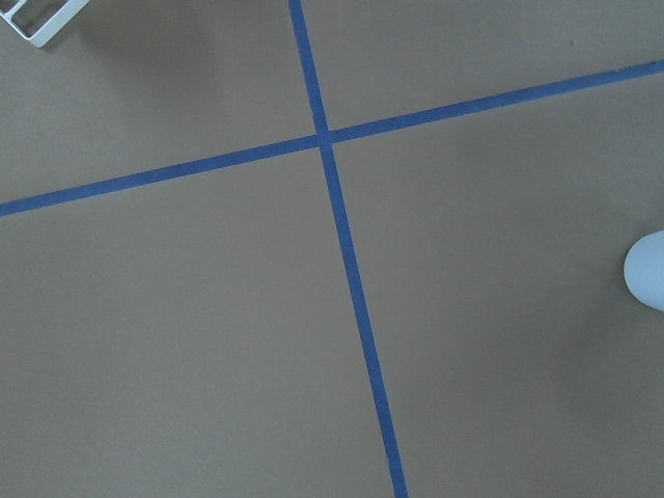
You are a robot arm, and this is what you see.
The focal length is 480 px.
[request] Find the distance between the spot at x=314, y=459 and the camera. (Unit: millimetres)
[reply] The spot at x=314, y=459 sits about 376 mm away.
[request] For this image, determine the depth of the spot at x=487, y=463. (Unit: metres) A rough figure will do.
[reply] It's 0.38 m away.
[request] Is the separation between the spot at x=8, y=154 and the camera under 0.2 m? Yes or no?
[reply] no
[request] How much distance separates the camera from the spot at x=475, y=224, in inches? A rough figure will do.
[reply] About 15 in.
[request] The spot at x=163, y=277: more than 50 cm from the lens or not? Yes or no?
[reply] no
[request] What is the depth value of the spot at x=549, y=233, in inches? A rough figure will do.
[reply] Somewhere near 15 in.
